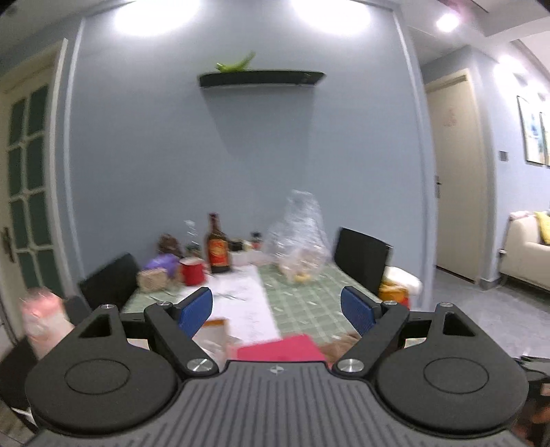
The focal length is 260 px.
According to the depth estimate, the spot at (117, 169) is 105.0 centimeters from the camera.
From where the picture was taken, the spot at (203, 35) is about 101.1 centimeters away.
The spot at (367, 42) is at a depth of 118.2 centimeters.
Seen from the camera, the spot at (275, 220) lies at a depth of 124.5 centimeters.
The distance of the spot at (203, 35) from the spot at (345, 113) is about 86.8 centimeters.
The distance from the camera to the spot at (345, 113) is 123.3 centimeters.
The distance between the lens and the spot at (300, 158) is 122.4 centimeters.
